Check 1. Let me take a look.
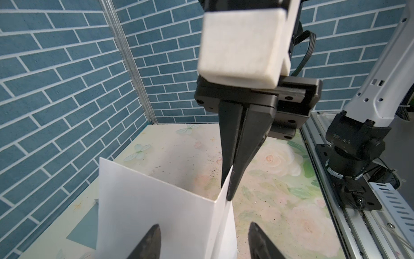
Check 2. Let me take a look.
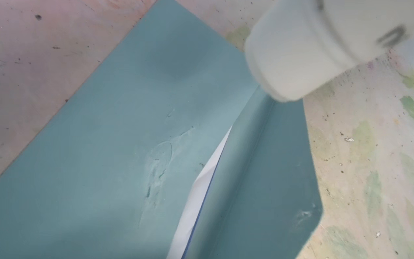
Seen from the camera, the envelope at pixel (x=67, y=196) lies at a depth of 11.0 cm.
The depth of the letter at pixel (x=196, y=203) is 12.9 cm.
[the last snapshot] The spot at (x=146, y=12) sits 17.5 cm from the camera.
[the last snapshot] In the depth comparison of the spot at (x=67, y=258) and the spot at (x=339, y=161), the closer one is the spot at (x=67, y=258).
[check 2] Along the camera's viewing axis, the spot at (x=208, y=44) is 18.4 cm out.
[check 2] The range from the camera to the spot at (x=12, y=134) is 11.5 cm.
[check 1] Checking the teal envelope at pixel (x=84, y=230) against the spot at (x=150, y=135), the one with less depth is the teal envelope at pixel (x=84, y=230).
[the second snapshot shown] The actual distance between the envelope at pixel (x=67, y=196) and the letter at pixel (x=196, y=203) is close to 6.9 cm.
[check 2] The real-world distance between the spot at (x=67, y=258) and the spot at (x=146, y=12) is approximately 15.6 cm.
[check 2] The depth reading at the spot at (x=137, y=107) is 14.2 cm.
